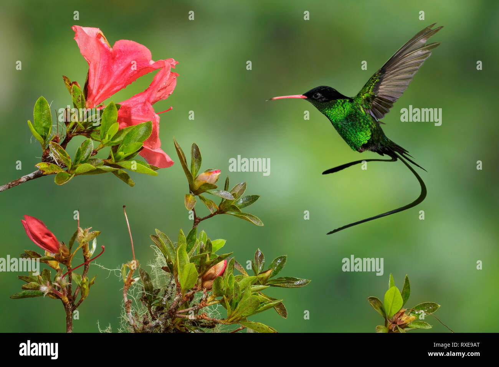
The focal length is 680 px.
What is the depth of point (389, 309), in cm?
35.0
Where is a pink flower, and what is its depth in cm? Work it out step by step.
Location: (122, 75)
Edges: (90, 27), (173, 162)
Size in pixels = √((173 - 90)² + (162 - 27)²) = 158 px
Real size ≈ 7.8 cm
Depth = focal length · real size / size in pixels = 680 · 7.8 / 158 = 33.6 cm
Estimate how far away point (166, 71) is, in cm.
33.6
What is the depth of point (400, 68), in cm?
46.8
